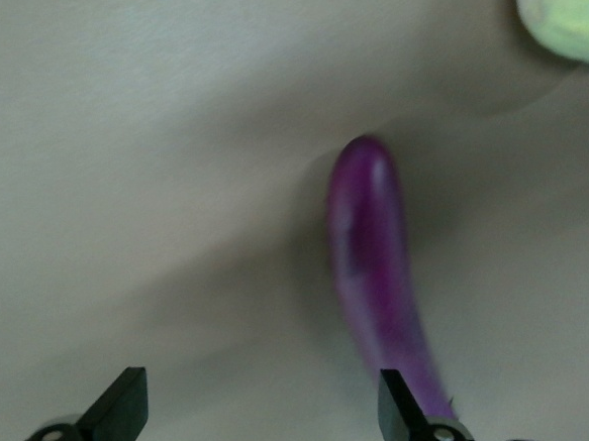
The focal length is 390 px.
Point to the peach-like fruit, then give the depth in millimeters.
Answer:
(568, 19), 167 millimeters

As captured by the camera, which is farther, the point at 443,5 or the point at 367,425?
the point at 367,425

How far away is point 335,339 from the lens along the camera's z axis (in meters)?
0.24

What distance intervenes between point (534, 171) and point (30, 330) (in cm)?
29.8

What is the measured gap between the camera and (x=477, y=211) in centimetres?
21.6

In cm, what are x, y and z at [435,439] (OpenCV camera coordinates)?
(3.7, 5.8, 10.2)

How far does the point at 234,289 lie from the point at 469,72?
16.5 cm

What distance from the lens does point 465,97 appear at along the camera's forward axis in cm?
19.4

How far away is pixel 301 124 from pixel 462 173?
0.292ft

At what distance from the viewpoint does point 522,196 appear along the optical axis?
214 millimetres

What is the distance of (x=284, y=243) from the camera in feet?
0.71

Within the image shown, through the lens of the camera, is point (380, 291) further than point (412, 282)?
No

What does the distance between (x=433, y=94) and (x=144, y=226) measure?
0.16 meters

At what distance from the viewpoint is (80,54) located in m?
0.18

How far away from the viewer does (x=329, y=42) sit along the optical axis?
183 millimetres

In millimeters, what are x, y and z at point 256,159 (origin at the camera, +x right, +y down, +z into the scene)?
(-20, -31, 199)

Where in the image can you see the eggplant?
(373,266)

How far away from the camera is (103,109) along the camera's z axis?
18.7cm

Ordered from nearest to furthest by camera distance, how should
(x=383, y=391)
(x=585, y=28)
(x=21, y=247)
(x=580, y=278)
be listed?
(x=383, y=391), (x=585, y=28), (x=21, y=247), (x=580, y=278)
